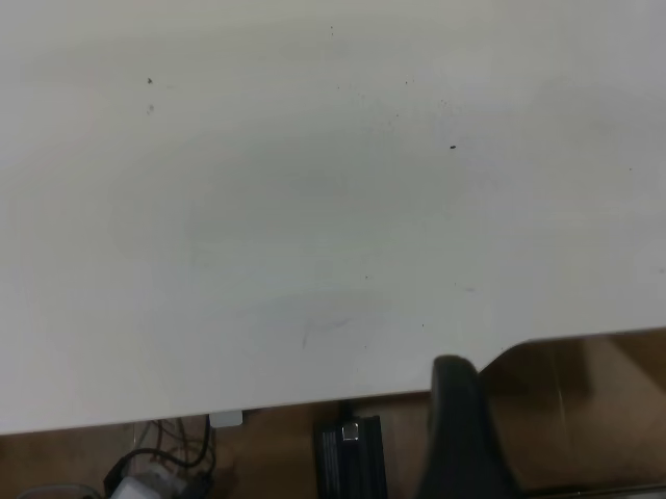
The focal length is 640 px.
### What's the distance to the surface at (14, 355) from the camera position? Measure in cm. Reply in plain English.
Roughly 40.4 centimetres from the viewpoint.

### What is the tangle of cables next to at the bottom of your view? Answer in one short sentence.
The cables are next to a small white object, beyond the edge of the white surface.

### Say the depth of the surface at (228, 244). Measure in cm. Reply in plain English.
42.0 centimetres or so.

### The surface at (331, 240) further away than the black box at (348, 456)?
No

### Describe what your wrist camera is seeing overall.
You are looking down at a mostly bare, pale surface with a few dark specks and faint marks. Past its lower edge there is a brown area with some cables and a black object with a small metallic part. A blurry dark shape, likely part of your gripper, pokes in from the bottom.

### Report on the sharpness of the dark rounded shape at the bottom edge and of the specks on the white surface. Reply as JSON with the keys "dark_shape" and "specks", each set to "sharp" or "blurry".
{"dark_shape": "blurry", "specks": "sharp"}

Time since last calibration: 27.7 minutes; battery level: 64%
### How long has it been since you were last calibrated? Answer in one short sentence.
It has been 27.7 minutes since the last calibration.

### If you measured from the camera, would the surface at (253, 476) or the surface at (88, 53) be closer? Reply in plain English.
It's the surface at (88, 53).

